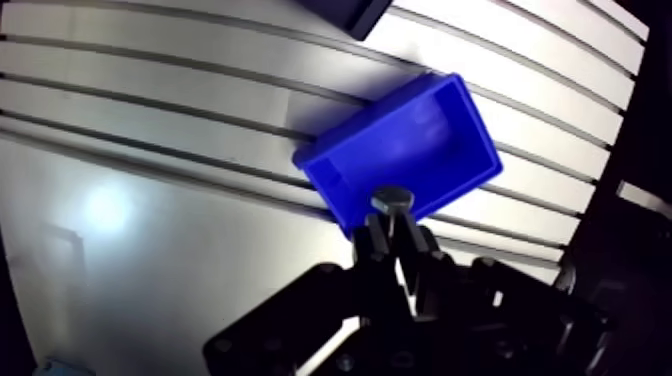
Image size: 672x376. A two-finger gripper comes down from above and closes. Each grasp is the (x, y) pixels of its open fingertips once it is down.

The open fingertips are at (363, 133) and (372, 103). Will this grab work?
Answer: No

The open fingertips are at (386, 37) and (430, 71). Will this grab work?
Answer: No

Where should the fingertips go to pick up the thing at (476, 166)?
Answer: [[397, 65], [402, 132]]

